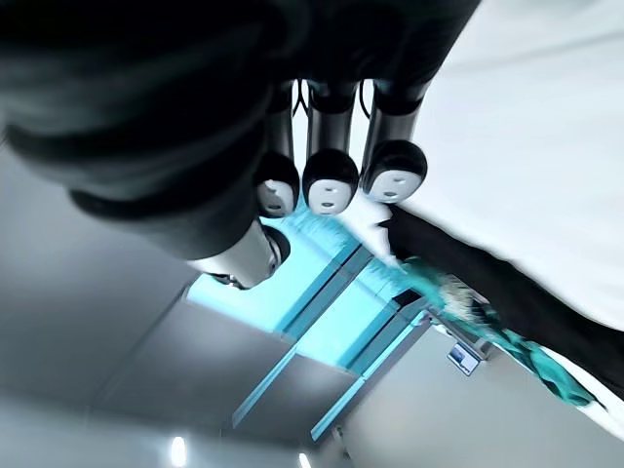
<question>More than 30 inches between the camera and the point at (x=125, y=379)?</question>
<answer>Yes</answer>
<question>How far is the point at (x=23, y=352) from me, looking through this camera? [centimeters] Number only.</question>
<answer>169.6</answer>
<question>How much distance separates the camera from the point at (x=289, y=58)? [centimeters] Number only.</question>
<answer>6.2</answer>
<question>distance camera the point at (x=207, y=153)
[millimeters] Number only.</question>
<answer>59</answer>
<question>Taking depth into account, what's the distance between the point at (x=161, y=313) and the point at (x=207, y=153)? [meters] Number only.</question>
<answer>2.012</answer>
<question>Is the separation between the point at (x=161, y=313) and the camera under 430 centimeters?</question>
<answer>Yes</answer>
